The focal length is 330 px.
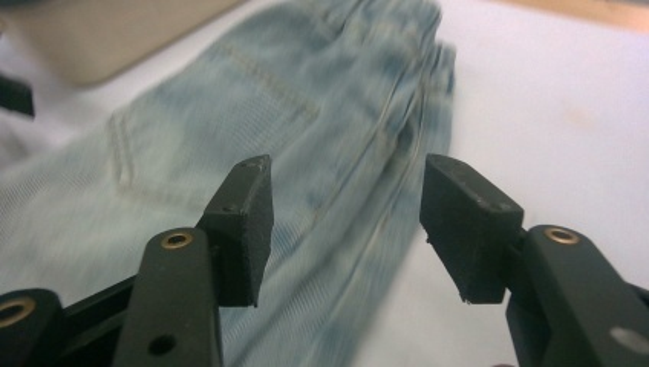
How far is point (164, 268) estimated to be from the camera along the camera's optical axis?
0.063 metres

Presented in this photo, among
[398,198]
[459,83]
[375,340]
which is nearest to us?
[375,340]

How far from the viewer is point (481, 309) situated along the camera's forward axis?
0.157 m

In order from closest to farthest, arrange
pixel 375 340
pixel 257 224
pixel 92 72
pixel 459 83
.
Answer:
pixel 257 224, pixel 375 340, pixel 459 83, pixel 92 72

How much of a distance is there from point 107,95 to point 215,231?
29.2 cm

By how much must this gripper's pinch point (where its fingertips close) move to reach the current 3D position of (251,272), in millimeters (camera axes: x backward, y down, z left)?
(35, 14, 26)

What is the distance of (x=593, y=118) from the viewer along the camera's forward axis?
0.226 metres

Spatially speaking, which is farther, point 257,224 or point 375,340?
point 375,340

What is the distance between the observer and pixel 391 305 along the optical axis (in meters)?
0.163

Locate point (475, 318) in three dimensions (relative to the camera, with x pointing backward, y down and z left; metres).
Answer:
(-0.155, 0.064, -0.071)

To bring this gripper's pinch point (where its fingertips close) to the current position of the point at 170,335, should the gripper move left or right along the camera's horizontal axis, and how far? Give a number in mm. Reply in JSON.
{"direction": "left", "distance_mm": 32}

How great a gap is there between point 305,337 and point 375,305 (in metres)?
0.037

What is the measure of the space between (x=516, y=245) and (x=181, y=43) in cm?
36.4

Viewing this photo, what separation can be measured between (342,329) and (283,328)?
0.027 m

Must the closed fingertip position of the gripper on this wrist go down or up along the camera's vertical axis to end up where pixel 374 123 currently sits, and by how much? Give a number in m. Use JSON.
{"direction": "up", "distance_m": 0.045}

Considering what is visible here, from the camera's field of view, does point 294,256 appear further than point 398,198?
No

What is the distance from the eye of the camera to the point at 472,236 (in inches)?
3.16

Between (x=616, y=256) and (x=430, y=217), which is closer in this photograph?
(x=430, y=217)

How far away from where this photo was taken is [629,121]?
0.221 m

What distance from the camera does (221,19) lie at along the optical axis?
367 millimetres

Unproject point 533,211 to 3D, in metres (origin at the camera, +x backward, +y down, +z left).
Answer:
(-0.187, 0.016, -0.118)

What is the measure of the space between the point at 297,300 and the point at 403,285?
2.12 inches

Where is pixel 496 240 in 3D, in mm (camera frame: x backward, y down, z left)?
(-76, 13, -40)

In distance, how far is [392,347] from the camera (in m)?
0.151

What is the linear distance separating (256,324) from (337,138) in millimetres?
115

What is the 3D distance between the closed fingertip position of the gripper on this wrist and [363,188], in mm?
81

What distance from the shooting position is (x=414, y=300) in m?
0.163
